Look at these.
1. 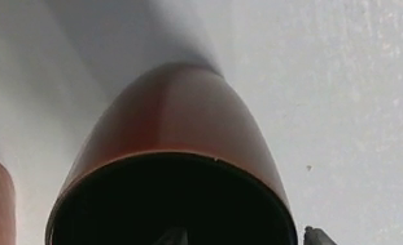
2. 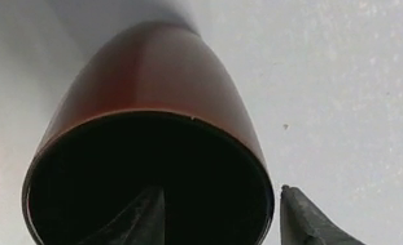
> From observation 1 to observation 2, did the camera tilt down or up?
Down
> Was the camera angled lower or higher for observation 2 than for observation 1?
Lower
